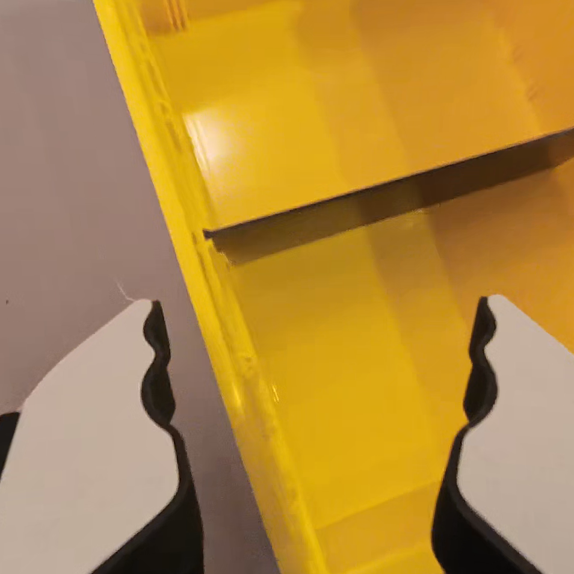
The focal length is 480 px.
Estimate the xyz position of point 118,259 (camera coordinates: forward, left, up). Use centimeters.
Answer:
(24.5, 8.1, 1.1)

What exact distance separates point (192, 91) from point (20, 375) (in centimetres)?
16.2

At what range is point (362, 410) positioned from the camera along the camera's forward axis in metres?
0.23

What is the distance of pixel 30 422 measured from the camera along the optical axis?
0.09 meters

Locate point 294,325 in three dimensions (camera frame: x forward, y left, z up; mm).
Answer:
(240, -5, -21)

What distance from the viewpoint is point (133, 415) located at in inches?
3.37

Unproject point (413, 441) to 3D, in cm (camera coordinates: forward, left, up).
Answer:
(23.2, -6.4, -7.9)

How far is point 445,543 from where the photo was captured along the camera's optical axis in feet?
0.22

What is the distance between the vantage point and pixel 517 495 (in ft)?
0.22

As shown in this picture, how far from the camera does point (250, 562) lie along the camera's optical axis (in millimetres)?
221

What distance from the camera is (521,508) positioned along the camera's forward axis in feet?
0.21

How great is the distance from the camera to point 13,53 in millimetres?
262

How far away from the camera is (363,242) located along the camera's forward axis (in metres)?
0.25
